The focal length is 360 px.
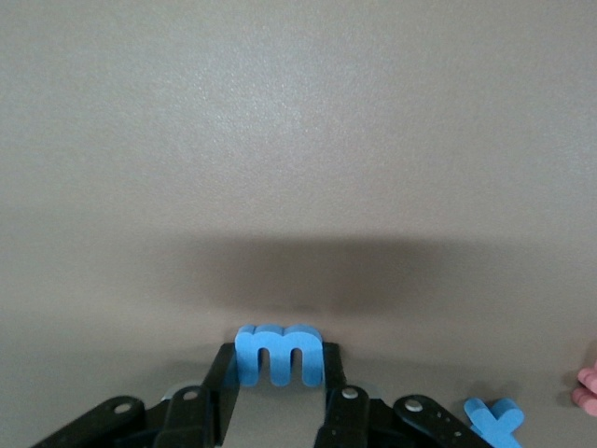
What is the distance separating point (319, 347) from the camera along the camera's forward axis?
0.15 meters

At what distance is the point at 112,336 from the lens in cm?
15.6

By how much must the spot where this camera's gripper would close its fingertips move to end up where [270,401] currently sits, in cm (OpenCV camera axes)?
(-0.3, 1.4, -0.6)

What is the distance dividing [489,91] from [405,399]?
0.12m

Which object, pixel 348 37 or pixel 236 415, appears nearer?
pixel 348 37

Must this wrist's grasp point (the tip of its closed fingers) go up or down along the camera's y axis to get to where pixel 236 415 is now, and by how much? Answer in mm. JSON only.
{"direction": "down", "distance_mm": 21}

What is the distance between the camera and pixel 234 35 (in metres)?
0.14

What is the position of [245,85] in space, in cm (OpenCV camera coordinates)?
(-2.2, -5.6, 14.2)

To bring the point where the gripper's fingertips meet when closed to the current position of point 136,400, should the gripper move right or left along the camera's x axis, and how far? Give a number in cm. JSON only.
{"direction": "left", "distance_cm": 4.1}

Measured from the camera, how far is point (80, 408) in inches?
6.32

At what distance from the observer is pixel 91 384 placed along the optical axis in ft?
0.52

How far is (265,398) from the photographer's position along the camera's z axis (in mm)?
159

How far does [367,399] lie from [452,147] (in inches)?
3.92

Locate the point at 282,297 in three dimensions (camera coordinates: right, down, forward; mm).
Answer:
(-8, 29, 153)

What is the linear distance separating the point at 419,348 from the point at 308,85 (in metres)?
0.12

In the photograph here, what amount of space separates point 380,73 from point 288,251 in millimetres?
79

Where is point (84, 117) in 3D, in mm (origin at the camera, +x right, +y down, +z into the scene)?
(-88, -45, 145)

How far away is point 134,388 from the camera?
0.521ft

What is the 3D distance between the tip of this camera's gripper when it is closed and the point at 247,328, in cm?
2.6

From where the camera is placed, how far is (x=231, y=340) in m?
0.16

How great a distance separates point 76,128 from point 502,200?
175 millimetres

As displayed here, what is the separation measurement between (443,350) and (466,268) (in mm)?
37

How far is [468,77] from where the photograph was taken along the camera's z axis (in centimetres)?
14.0
